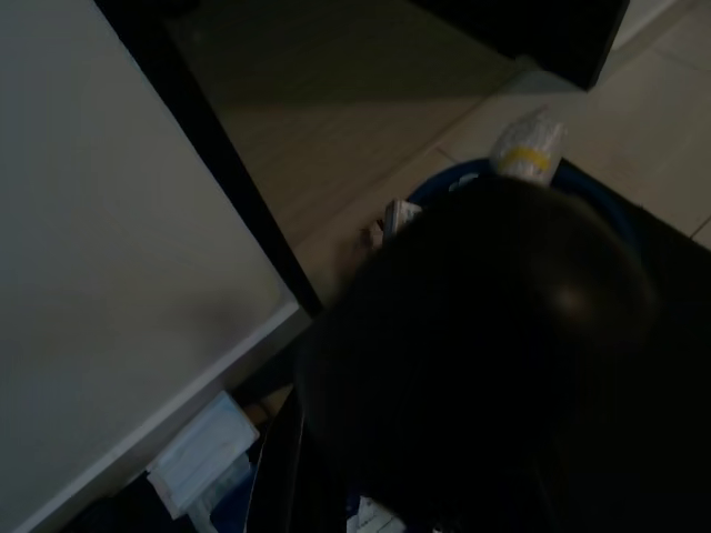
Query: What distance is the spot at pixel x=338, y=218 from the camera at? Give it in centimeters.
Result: Around 87.1 cm.
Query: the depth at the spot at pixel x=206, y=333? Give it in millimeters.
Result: Looks like 601 mm.
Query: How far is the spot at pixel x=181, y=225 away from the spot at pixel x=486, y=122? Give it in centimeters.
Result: Approximately 67.4 cm.
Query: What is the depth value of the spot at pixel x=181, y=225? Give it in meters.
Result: Close to 0.459 m.
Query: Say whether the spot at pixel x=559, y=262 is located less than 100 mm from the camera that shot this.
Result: yep
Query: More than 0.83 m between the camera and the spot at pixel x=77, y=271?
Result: nope
